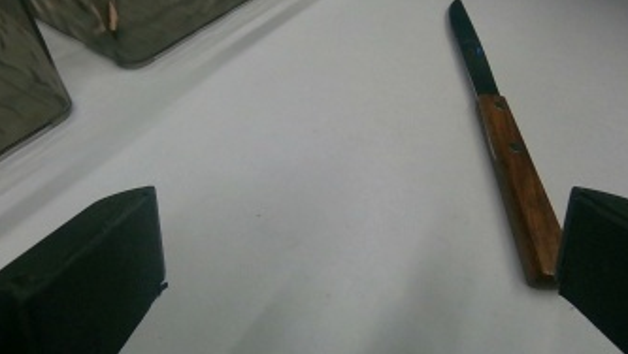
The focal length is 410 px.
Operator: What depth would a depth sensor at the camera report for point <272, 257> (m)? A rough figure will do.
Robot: Approximately 0.14 m.
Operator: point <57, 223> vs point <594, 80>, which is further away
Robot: Point <594, 80>.
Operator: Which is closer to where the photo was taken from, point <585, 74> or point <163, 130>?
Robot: Point <163, 130>.
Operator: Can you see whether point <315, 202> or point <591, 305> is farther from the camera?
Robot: Point <315, 202>.
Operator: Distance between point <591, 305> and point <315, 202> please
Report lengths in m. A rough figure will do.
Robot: Approximately 0.10 m.
